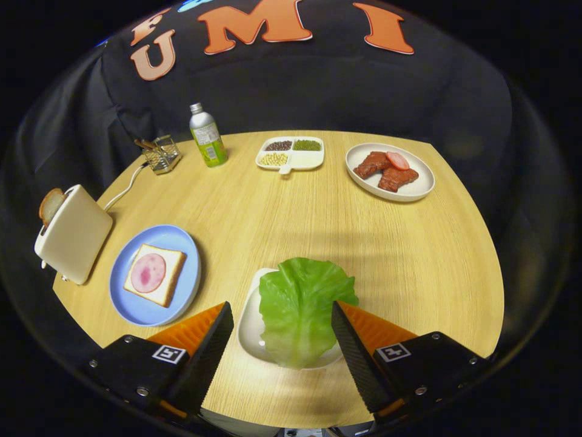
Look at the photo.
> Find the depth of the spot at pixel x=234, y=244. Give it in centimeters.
30.9
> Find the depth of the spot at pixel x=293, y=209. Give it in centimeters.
34.5
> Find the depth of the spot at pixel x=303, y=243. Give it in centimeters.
29.6
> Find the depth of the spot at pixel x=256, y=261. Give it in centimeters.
28.4
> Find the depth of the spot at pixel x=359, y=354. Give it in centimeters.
7.2
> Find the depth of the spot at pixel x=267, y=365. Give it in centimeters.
18.2
